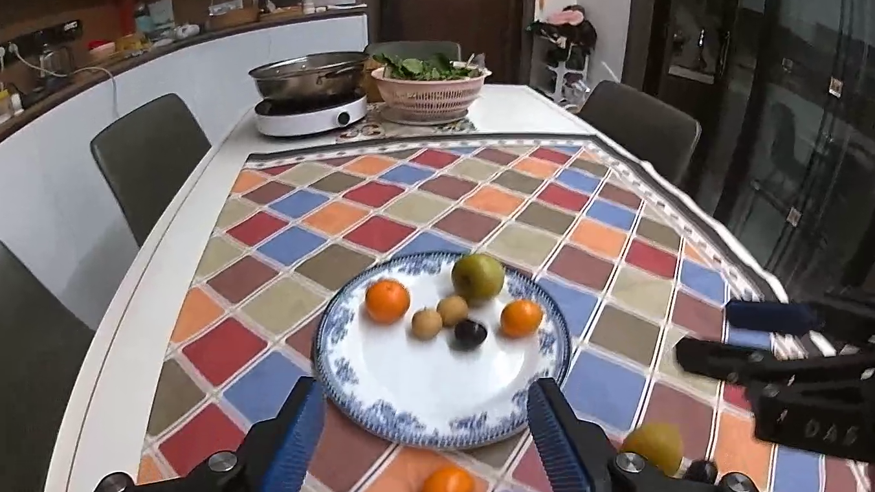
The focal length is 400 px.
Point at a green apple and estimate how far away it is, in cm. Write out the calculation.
Location: (479, 277)
Edge pixels: (452, 278), (504, 278)
Span in the image = 504 - 452 = 52 px
Actual span ≈ 4.8 cm
Distance from the camera = focal length · actual span / span in the image = 400 · 4.8 / 52 = 36.9 cm
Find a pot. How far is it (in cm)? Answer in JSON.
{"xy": [317, 78], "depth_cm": 66.9}
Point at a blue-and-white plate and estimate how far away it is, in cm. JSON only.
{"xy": [410, 391], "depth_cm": 30.3}
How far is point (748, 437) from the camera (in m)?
0.25
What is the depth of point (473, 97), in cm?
76.4
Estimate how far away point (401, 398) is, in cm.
29.7
